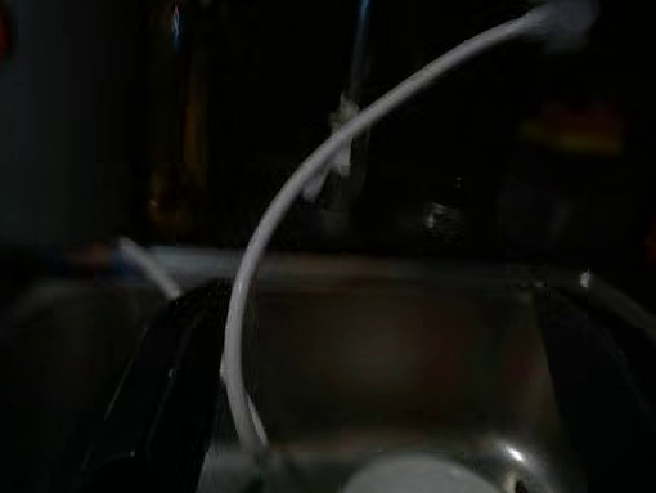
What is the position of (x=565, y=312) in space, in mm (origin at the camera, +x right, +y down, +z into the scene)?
(43, 12, 95)

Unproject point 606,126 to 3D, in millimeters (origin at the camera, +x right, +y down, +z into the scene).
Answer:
(267, -115, 484)

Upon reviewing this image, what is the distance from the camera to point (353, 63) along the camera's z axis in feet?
1.47

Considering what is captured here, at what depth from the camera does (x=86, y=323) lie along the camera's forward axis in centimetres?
41.2

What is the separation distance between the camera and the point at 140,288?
0.43m

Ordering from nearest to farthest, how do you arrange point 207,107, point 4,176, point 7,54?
point 7,54, point 4,176, point 207,107

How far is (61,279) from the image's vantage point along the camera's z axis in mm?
410

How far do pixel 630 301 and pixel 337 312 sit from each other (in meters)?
0.26

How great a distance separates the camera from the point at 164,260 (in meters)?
0.45

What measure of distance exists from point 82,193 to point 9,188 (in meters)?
0.05

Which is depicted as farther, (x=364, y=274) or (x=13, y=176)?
(x=364, y=274)

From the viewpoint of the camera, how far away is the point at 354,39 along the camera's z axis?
44.0 centimetres

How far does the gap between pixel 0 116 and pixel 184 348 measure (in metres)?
0.36

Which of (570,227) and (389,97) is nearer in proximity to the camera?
(389,97)

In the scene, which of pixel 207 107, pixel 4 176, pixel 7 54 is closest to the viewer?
pixel 7 54

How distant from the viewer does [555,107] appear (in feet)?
1.64

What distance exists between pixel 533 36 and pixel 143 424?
1.263 feet

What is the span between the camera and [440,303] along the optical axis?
1.549 ft

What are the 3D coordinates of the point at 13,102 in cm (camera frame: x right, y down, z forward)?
(-21.3, -9.7, 34.9)

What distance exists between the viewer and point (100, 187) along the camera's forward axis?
40.5cm

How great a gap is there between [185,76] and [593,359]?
0.41 meters

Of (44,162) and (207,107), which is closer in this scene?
(44,162)

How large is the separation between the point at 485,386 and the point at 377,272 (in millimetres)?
158
